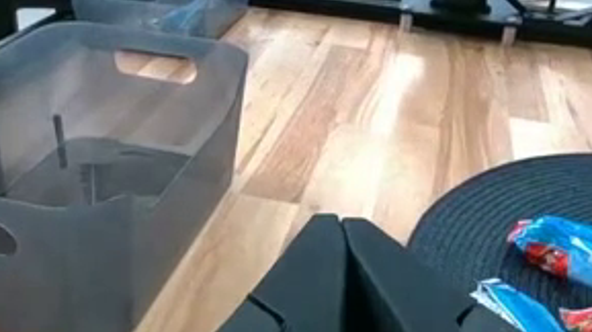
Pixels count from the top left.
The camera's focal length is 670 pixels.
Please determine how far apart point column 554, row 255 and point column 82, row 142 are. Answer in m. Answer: Best guess: 0.307 m.
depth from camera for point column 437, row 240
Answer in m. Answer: It's 0.381 m away.
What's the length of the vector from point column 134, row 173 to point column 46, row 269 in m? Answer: Roughly 0.162 m.
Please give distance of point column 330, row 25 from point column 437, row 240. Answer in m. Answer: 0.394 m or so.
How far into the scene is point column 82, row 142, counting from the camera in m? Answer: About 0.455 m.
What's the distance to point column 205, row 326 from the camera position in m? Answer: Somewhere near 0.320 m.
